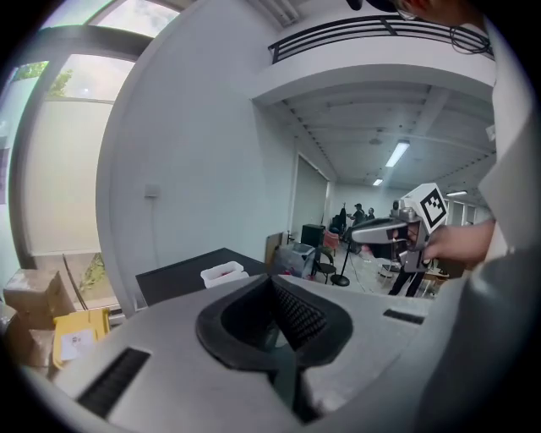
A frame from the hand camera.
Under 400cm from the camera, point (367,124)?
Yes
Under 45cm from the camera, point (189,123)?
No
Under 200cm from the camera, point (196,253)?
Yes
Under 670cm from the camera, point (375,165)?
Yes
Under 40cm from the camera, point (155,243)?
No
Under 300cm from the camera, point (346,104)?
Yes
